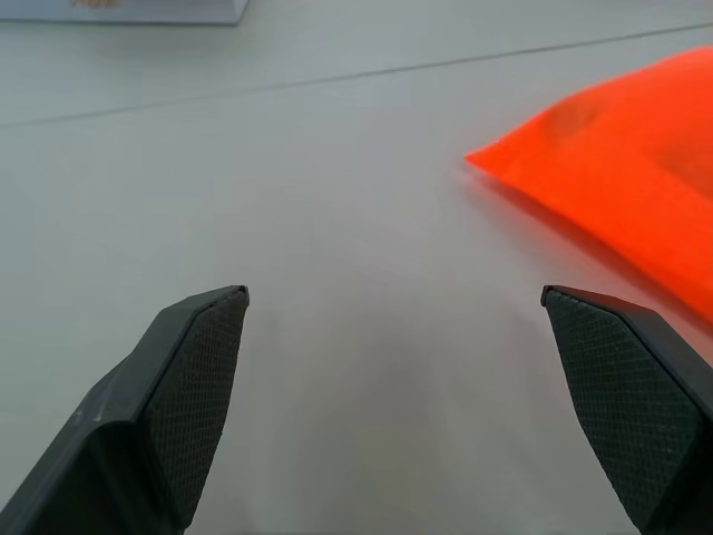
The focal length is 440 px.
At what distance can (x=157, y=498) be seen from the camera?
0.204ft

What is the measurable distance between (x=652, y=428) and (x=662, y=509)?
0.011 meters

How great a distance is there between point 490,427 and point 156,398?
7.6 cm

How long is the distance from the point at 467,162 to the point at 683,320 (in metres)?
0.096

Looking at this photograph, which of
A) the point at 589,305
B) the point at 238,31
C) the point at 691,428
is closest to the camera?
the point at 691,428

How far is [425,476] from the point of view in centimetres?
9.5

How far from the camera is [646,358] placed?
0.066 meters

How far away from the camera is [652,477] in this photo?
64mm

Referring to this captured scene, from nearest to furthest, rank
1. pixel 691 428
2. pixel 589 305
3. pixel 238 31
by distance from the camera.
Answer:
pixel 691 428 < pixel 589 305 < pixel 238 31

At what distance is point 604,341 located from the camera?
0.250 feet

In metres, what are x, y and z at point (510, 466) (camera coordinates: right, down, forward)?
(0.034, 0.043, 0.095)

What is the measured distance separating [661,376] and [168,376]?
2.80 inches

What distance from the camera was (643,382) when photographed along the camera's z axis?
6.6 centimetres

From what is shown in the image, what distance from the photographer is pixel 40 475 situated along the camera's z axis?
53 millimetres

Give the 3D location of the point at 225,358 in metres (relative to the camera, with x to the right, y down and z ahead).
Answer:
(-0.025, 0.017, 0.084)

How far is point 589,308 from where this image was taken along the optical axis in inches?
3.25

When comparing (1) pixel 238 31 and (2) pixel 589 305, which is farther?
(1) pixel 238 31

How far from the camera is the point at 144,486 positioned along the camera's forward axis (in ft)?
0.198

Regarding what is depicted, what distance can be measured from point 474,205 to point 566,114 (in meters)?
0.062

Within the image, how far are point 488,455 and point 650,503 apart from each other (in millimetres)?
38

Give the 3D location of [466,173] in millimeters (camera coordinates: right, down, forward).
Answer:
(45, -39, 179)

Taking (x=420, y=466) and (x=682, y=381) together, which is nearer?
(x=682, y=381)

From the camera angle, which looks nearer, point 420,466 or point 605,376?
point 605,376
